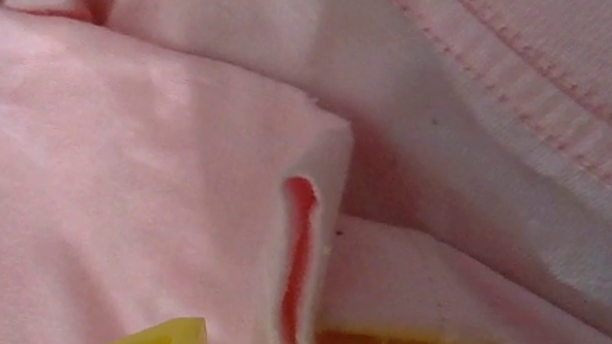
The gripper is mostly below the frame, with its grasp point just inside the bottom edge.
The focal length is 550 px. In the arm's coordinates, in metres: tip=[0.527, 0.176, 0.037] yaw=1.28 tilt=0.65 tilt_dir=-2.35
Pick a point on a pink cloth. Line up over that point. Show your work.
Pink cloth: at (262, 67)
Going straight down, the gripper lands at: (306, 304)
Error right in the picture ≈ -0.006 m
Error up in the picture ≈ 0.046 m
Picture right, in the arm's axes = (cos(yaw), sin(yaw)) = (cos(1.28), sin(1.28)) = (0.287, 0.958)
Picture up, in the arm's axes = (-sin(yaw), cos(yaw)) = (-0.958, 0.287)
Move = error right × picture right + error up × picture up = -0.006 × (0.287, 0.958) + 0.046 × (-0.958, 0.287) = (-0.046, 0.007) m
Target = tip + move = (0.527, 0.176) + (-0.046, 0.007) = (0.481, 0.183) m
Distance to move = √((-0.046)² + 0.007²) = 0.047 m
Lined up to begin with (within 0.02 m)? 0.047 ≥ 0.02, so no
